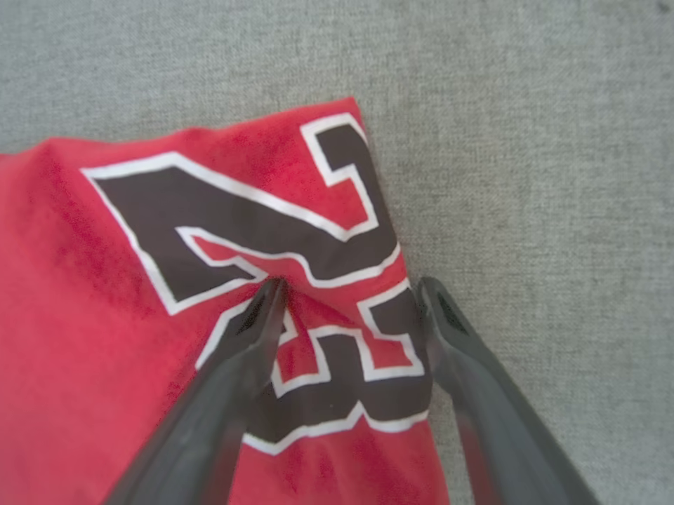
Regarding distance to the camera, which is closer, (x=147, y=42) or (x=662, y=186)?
(x=662, y=186)

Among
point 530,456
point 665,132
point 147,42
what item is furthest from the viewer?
point 147,42

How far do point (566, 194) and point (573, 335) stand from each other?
0.038 m

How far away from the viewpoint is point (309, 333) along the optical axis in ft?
0.333

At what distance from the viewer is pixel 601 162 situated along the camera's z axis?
83 millimetres

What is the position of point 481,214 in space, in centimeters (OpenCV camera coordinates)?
(3.9, -1.0, 9.1)

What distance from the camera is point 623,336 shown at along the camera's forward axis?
0.276ft

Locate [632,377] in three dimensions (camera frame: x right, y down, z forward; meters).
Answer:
(0.079, 0.034, 0.084)

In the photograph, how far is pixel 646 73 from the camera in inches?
3.11

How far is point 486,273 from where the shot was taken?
92 millimetres

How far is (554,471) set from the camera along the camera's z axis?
5.0 cm

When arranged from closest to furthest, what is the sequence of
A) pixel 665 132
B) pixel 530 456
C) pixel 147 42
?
pixel 530 456, pixel 665 132, pixel 147 42

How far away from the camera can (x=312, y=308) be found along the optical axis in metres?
0.101

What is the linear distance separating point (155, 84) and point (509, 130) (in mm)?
113

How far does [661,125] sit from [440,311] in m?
0.073

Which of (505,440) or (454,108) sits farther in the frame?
(454,108)

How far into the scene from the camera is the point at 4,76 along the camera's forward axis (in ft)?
0.454

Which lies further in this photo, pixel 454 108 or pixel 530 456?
pixel 454 108

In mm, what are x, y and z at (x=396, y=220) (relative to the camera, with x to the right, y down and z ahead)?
(17, -9, 97)

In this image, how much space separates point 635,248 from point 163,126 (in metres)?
0.144

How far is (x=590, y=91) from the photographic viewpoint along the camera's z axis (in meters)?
0.083

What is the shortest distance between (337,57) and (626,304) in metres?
0.105
